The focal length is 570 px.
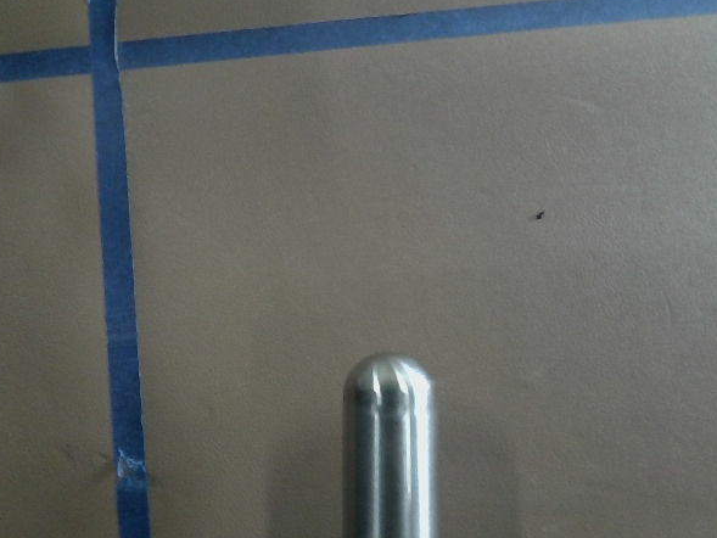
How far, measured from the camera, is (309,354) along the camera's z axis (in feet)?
0.58

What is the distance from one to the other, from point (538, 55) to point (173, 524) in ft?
0.62

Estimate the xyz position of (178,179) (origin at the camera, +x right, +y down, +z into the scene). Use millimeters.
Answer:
(-58, -29, 183)

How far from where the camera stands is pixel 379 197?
0.598 feet

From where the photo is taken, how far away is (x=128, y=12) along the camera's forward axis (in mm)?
189

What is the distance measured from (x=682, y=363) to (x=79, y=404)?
0.19 m

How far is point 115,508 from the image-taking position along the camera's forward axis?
0.17 metres

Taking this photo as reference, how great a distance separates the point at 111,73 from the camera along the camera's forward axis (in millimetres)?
187

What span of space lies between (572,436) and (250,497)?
10.1 centimetres

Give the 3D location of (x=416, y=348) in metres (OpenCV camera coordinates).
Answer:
(0.018, 0.025, 0.177)

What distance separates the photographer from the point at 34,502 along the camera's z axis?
0.17m

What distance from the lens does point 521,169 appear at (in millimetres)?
184

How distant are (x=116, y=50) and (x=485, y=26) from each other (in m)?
0.12

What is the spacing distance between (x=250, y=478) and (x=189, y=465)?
0.02 m

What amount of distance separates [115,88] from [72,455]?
11.9 cm

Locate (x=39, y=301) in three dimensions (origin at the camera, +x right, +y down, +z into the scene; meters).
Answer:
(-0.101, 0.010, 0.179)

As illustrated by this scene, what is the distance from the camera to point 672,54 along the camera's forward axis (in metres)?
0.19

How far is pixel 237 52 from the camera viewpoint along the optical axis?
0.19 meters
